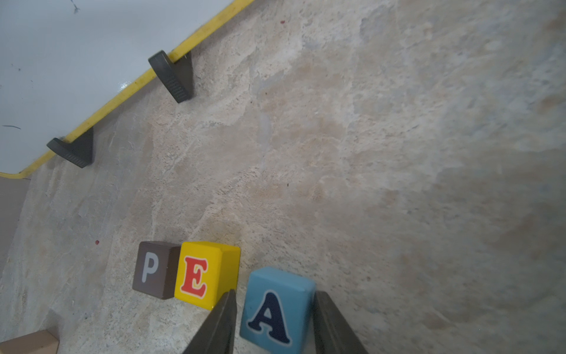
Please report the distance between the lens and pixel (392, 101). I need it in cm.
=> Its depth is about 10.4 cm.
Is the camera more than 18 cm away from pixel (173, 308)? Answer yes or no.
=> No.
Work out how much farther pixel (140, 295) lies from the camera than pixel (348, 309) does. I need it in cm.
=> by 5.7 cm
Need the closer of pixel (82, 103) and pixel (503, 302) to the camera.
=> It looks like pixel (503, 302) is nearer.
